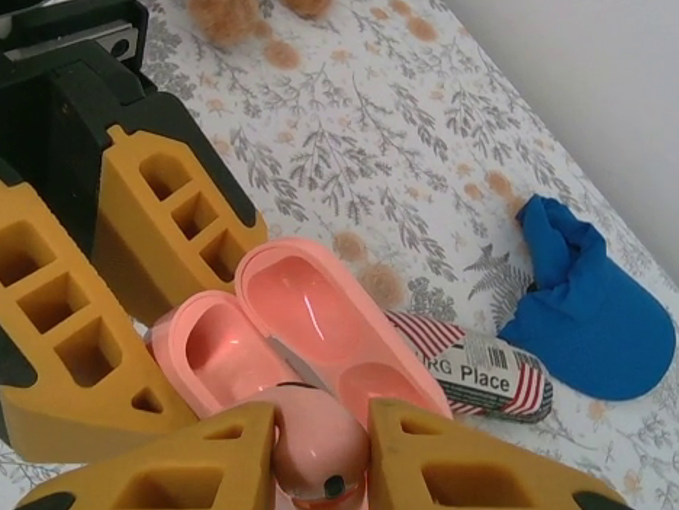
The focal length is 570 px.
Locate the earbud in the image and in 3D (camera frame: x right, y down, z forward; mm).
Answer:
[327, 446], at (-2, 28, 87)

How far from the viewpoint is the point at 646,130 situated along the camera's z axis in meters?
0.622

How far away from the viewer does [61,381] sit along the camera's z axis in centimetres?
10.3

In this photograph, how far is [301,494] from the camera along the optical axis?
8.8 cm

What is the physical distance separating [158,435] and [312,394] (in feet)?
0.120

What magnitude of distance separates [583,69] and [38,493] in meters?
0.710

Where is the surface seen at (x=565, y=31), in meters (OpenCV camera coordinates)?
(0.262, -0.260, 0.656)

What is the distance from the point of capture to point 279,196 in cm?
48.5

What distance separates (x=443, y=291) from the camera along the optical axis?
0.500 meters

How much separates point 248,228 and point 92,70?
0.053m

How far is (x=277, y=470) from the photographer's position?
0.088m

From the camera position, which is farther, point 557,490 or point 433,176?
point 433,176

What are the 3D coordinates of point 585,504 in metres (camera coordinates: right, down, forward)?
(0.027, 0.027, 0.064)

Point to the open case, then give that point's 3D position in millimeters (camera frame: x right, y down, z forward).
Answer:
(287, 333), at (-11, 16, 121)

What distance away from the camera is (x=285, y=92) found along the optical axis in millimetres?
546

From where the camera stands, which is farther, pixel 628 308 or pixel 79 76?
pixel 628 308

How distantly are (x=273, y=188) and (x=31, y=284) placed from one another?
387 millimetres

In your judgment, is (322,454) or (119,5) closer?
(322,454)

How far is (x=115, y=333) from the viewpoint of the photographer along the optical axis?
0.111m
